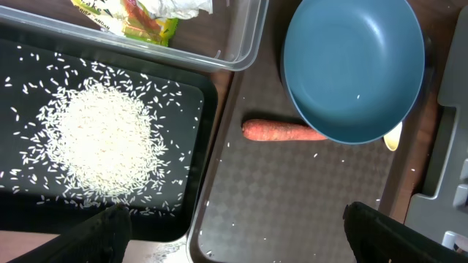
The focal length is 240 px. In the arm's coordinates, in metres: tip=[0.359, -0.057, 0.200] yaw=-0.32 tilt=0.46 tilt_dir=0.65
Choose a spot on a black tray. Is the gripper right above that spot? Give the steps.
Black tray: at (51, 218)
Where the gripper would land: (189, 145)
Offset right in the picture ≈ -0.148 m
Offset up in the picture ≈ -0.073 m
Picture right, in the arm's axes = (cos(yaw), sin(yaw)) = (cos(-0.32), sin(-0.32)) = (0.949, -0.315)
Picture up, in the arm's axes = (-sin(yaw), cos(yaw)) = (0.315, 0.949)
Move = offset right * picture right + offset up * picture up = -0.148 * (0.949, -0.315) + (-0.073) * (0.315, 0.949) = (-0.163, -0.023) m
Target = tip + move = (0.359, -0.057) + (-0.163, -0.023) = (0.196, -0.080) m
Distance to move = sqrt((-0.163)^2 + (-0.023)^2) = 0.165 m
Lined up (within 0.02 m)? 0.165 >= 0.02, so no
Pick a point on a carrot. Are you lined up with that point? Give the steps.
Carrot: at (260, 130)
Where the gripper would land: (189, 145)
Offset right in the picture ≈ 0.082 m
Offset up in the picture ≈ 0.021 m
Picture right, in the arm's axes = (cos(yaw), sin(yaw)) = (cos(-0.32), sin(-0.32)) = (0.949, -0.315)
Picture up, in the arm's axes = (-sin(yaw), cos(yaw)) = (0.315, 0.949)
Move = offset right * picture right + offset up * picture up = 0.082 * (0.949, -0.315) + 0.021 * (0.315, 0.949) = (0.084, -0.006) m
Target = tip + move = (0.359, -0.057) + (0.084, -0.006) = (0.443, -0.063) m
Distance to move = sqrt(0.084^2 + (-0.006)^2) = 0.084 m
Lined up (within 0.02 m)? 0.084 >= 0.02, so no
